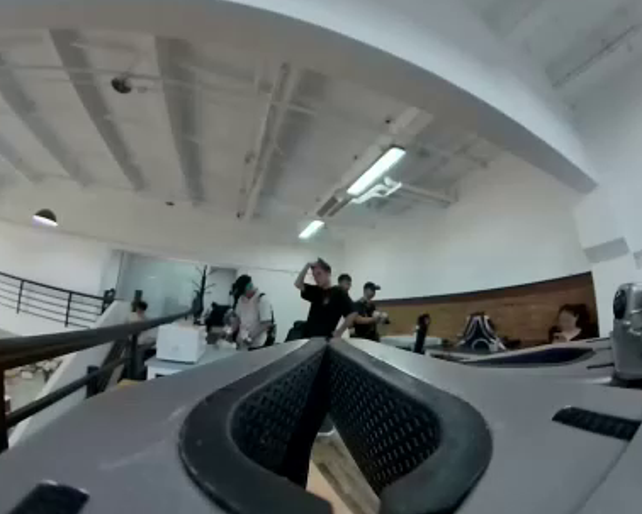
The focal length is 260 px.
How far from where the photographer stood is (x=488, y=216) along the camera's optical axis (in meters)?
3.019

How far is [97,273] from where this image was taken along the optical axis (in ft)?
15.743

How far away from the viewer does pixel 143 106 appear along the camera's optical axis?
270.3 cm

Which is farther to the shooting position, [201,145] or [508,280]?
[201,145]

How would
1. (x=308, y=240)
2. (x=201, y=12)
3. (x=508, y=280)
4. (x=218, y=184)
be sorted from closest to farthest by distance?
1. (x=201, y=12)
2. (x=508, y=280)
3. (x=218, y=184)
4. (x=308, y=240)

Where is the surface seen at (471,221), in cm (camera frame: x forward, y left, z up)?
(326.7, -210.7, 44.9)

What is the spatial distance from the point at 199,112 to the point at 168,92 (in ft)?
1.732

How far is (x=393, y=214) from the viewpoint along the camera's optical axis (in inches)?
194.04

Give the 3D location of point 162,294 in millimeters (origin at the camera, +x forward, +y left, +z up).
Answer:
(5760, 3860, -1012)

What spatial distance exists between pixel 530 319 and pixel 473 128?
98.51 inches

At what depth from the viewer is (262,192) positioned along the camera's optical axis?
195.37 inches

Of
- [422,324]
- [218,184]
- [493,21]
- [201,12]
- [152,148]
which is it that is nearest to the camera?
[201,12]

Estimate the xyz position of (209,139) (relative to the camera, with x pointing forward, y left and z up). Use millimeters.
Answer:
(3416, 1700, 1731)

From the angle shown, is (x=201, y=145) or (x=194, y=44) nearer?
(x=194, y=44)

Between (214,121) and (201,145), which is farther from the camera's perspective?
(201,145)

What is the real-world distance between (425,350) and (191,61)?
169.71 inches

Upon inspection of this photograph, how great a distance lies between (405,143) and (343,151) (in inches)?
42.97

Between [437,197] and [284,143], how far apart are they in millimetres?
2344

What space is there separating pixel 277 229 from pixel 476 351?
5188mm

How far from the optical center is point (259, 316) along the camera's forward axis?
108.67 inches

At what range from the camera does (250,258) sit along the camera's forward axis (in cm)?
619.6

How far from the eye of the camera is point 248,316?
272.8 cm

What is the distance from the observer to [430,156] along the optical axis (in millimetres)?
3096
